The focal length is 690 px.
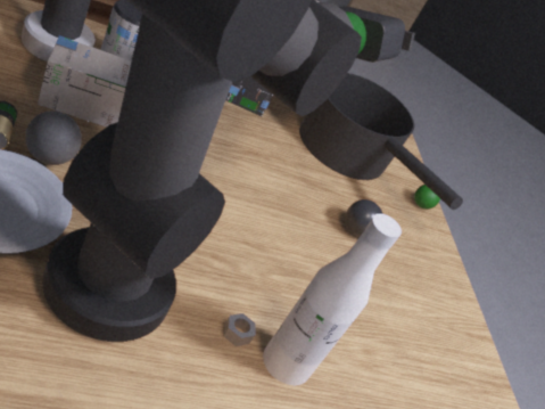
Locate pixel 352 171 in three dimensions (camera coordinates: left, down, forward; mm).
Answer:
(-129, -54, 1129)

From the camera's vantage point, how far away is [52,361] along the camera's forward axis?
0.67 metres

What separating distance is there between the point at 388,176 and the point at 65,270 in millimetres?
644

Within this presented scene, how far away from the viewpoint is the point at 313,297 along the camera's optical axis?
70.5 cm

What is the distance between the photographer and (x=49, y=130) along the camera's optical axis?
826mm

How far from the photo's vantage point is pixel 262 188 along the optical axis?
1018 millimetres

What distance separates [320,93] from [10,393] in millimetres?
436

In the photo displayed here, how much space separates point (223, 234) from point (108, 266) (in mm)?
249

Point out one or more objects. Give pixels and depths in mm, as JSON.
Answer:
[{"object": "ball", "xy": [361, 215], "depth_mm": 992}, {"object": "pot", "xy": [363, 145], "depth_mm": 1094}]

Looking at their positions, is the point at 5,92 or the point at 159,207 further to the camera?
the point at 5,92

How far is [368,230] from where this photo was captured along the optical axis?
2.166 feet

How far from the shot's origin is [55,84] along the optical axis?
36.45 inches

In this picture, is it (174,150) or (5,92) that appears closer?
(174,150)

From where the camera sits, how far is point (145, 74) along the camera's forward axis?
0.54 metres

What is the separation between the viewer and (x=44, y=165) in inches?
34.09

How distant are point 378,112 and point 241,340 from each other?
1.954ft

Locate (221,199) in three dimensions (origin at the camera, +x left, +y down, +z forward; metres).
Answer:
(0.050, -0.004, 0.671)
